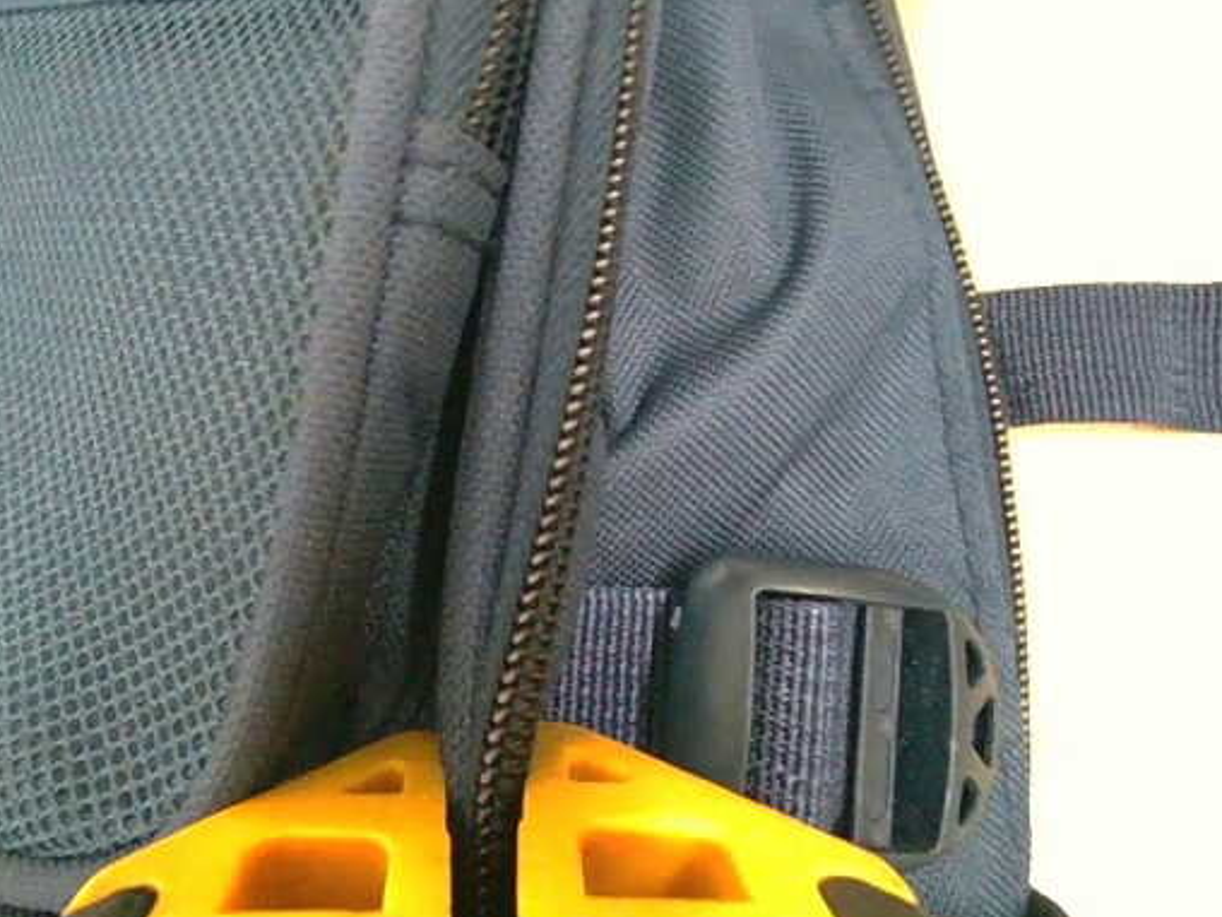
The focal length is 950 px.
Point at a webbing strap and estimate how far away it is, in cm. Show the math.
Location: (1141, 355)
Edges: (1117, 285), (1117, 422)
Size in the image = 422 − 285 = 137 px
Physical size ≈ 2.1 cm
Depth = focal length × physical size ÷ size in the image = 950 × 2.1 ÷ 137 = 14.6 cm
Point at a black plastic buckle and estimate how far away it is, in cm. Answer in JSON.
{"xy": [922, 768], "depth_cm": 10.5}
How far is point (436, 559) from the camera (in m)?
0.088
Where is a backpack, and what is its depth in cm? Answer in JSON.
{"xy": [362, 355], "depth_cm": 7.8}
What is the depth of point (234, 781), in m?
0.080
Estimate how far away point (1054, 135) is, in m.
0.154
